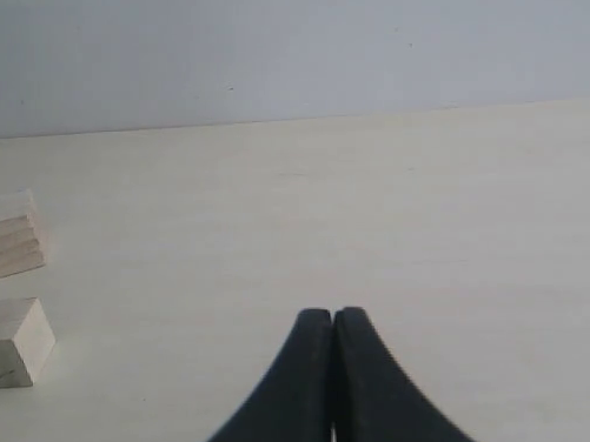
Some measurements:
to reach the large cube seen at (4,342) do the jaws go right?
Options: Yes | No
No
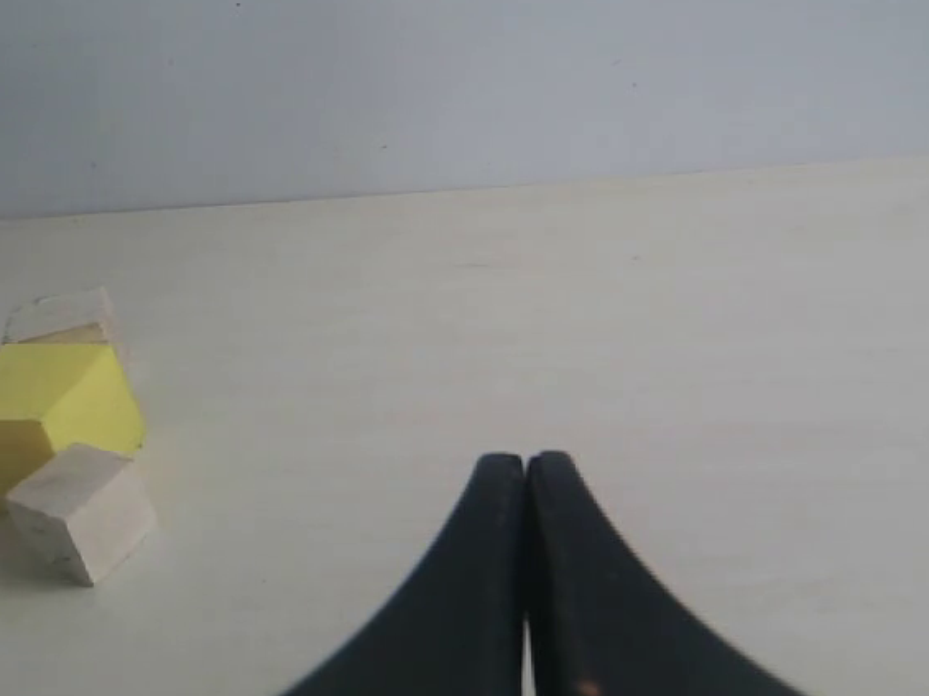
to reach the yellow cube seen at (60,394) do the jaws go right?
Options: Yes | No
No
